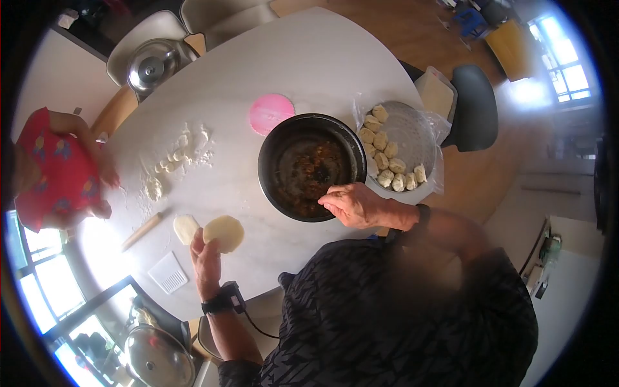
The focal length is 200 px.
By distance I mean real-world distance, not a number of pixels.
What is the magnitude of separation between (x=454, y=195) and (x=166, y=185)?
231.1cm

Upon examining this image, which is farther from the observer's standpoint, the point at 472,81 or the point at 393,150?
the point at 472,81

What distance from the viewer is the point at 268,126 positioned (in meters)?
0.540

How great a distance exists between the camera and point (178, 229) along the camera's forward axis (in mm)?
525

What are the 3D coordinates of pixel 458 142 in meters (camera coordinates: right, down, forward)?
(0.743, -0.212, 0.766)

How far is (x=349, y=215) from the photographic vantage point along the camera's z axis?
0.355m

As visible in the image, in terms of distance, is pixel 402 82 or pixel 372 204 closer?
pixel 372 204

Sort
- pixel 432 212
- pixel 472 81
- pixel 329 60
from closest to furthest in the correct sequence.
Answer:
pixel 432 212 → pixel 329 60 → pixel 472 81

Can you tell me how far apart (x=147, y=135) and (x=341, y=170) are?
0.670 metres

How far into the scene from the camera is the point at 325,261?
0.367 metres

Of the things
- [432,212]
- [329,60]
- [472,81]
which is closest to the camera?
[432,212]

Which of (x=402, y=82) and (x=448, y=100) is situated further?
(x=448, y=100)

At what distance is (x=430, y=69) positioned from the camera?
2.562 ft

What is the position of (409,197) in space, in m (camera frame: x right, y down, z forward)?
(0.307, 0.036, 0.553)

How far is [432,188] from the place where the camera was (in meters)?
0.529

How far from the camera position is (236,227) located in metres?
0.422

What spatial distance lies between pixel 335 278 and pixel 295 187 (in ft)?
0.997

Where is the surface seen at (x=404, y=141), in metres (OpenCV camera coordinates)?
(0.303, -0.139, 0.563)

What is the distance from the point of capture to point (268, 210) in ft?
1.817

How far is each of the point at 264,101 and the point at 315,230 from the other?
1.328 ft

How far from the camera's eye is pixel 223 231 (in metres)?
0.398

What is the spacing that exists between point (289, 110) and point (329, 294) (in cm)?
47.7

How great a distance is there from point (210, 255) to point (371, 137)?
0.512 metres
